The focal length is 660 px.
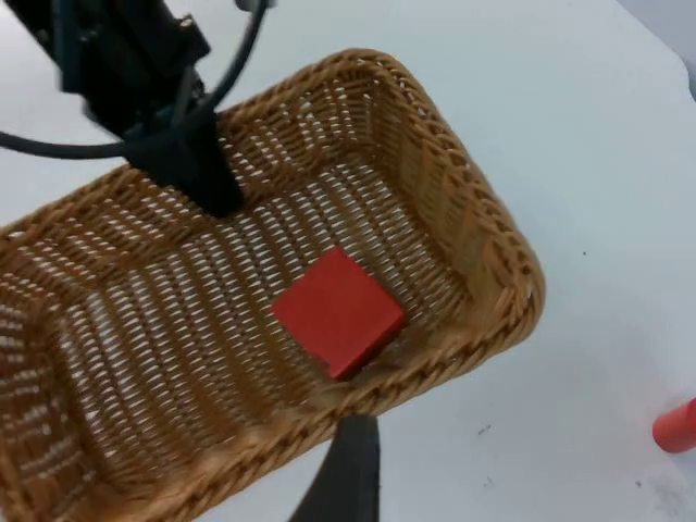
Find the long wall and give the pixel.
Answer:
(457,327)

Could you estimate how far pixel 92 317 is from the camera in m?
0.50

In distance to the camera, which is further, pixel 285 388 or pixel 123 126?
pixel 285 388

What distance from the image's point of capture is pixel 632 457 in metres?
0.49

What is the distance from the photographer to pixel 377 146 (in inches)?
20.21

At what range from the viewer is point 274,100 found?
454mm

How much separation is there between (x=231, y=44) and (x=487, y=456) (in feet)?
1.51

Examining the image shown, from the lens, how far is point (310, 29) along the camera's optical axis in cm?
67.4

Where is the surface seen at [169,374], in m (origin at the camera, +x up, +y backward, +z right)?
(-0.069, -0.480, -0.128)

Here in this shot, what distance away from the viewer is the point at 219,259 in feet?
1.70

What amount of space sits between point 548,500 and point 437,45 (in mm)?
437

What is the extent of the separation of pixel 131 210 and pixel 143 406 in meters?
0.14

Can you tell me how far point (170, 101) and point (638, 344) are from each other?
395 mm

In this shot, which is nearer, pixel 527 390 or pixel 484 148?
pixel 527 390

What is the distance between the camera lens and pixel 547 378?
0.52m

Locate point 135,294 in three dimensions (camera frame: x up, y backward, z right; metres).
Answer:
(-0.011, -0.509, -0.162)

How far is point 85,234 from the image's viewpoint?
46.6 cm

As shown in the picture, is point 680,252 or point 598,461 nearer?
point 598,461
